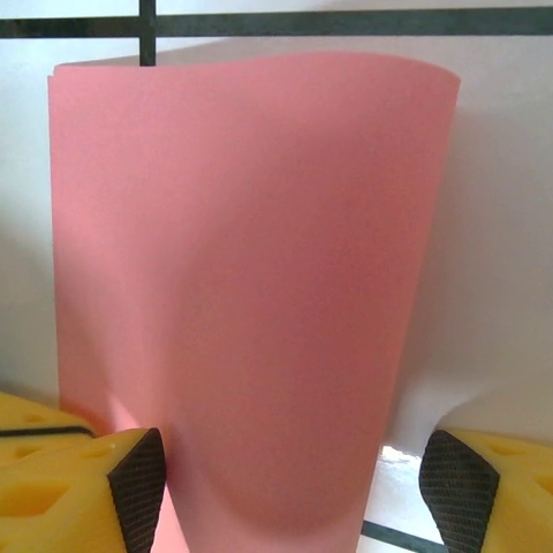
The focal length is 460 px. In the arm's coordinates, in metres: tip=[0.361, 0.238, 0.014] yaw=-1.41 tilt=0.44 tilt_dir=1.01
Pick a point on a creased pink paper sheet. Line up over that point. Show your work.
Creased pink paper sheet: pixel (243, 204)
Spot straight below the gripper: (301, 449)
Error right in the image ≈ -0.008 m
Error up in the image ≈ 0.050 m
Image right, in the arm's axes = (cos(yaw), sin(yaw)) = (cos(-1.41), sin(-1.41)) = (0.160, -0.987)
Image up, in the arm's axes = (-sin(yaw), cos(yaw)) = (0.987, 0.160)
Move = error right * image right + error up * image up = -0.008 * (0.160, -0.987) + 0.050 * (0.987, 0.160) = (0.048, 0.016) m
New position = tip + move = (0.361, 0.238) + (0.048, 0.016) = (0.409, 0.254) m
Length of the move = sqrt(0.048^2 + 0.016^2) = 0.051 m
Lined up before the move (within 0.02 m)? 0.051 >= 0.02, so no
